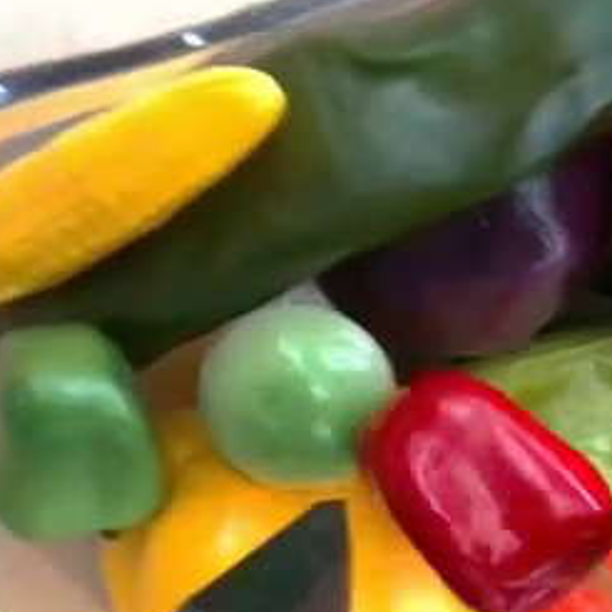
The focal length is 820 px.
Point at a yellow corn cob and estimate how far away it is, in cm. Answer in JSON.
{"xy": [100, 177], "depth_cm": 10.8}
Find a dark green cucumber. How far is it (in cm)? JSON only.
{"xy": [389, 125], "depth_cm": 10.2}
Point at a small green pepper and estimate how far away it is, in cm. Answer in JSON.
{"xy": [73, 426], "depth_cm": 11.3}
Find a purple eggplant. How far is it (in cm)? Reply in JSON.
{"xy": [483, 267], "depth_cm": 13.8}
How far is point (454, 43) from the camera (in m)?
0.102
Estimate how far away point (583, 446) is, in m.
0.165
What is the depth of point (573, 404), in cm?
16.4
